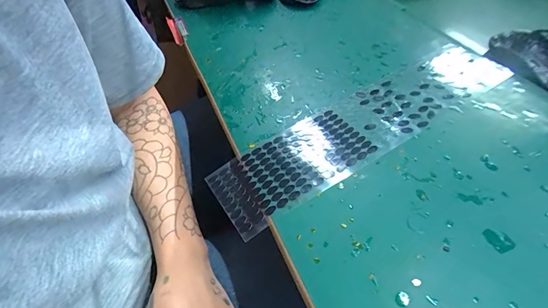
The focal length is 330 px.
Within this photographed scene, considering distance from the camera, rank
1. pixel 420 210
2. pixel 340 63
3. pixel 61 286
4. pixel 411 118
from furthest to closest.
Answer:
pixel 340 63 > pixel 411 118 > pixel 420 210 > pixel 61 286

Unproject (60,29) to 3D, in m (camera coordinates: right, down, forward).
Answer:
(-0.142, -0.083, 0.218)

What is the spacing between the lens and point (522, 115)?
1.039 feet

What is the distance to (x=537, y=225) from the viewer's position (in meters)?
0.237

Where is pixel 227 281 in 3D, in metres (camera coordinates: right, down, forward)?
(-0.049, 0.136, 0.349)

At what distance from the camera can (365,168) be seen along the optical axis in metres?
0.289

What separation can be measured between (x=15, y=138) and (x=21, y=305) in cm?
9.7

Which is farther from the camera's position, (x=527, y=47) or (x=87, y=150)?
(x=527, y=47)

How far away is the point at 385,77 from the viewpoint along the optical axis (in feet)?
1.213

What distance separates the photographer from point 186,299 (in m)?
0.301

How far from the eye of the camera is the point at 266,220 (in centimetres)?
26.8

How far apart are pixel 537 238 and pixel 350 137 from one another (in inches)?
6.32

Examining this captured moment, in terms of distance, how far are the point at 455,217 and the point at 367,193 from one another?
0.220 feet

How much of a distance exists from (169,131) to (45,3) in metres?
0.196

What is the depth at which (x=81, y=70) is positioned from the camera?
233 mm

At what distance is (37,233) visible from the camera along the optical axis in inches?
7.77

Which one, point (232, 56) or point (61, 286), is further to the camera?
point (232, 56)

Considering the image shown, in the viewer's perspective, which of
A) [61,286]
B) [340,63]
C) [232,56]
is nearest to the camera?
[61,286]

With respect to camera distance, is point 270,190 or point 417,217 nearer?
point 417,217

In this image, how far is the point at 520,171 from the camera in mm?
270

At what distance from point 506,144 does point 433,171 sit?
0.074m

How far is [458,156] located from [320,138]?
0.405ft

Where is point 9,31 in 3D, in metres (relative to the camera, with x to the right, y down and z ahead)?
(-0.154, -0.072, 0.191)
